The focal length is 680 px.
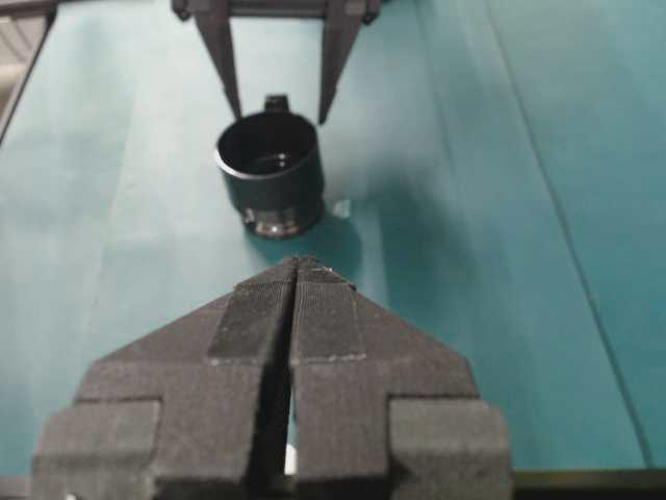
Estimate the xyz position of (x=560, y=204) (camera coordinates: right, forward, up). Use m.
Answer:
(0.163, 0.474, 0.039)

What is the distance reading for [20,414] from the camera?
0.414 m

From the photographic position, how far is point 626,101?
53.1 centimetres

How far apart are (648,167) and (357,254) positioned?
221 millimetres

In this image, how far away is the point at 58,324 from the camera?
1.483ft

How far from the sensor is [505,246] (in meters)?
0.457

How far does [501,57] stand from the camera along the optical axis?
0.577m

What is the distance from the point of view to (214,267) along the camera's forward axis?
1.536 feet

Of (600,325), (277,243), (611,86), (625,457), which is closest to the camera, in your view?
(625,457)

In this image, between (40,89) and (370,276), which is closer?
(370,276)

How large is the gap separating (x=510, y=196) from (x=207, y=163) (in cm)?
23.2

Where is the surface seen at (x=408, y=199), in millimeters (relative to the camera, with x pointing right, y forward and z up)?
(58, 490, 44)

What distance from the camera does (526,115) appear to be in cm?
53.3

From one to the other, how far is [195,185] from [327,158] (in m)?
0.104

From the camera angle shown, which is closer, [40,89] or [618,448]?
[618,448]

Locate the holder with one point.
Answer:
(270, 172)

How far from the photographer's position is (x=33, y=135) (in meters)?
0.572

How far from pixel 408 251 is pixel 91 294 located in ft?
0.720
